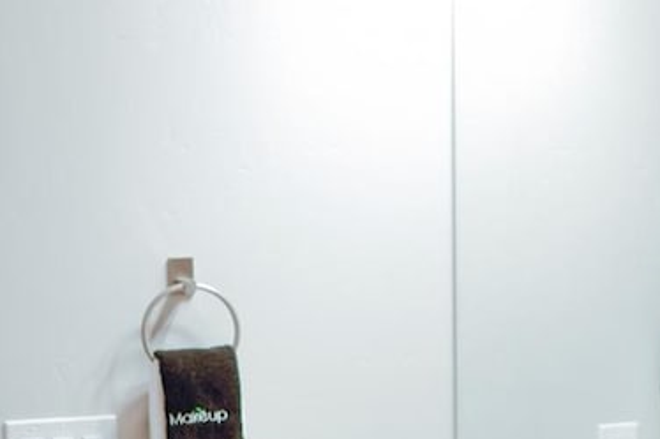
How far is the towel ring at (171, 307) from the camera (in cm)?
254.3
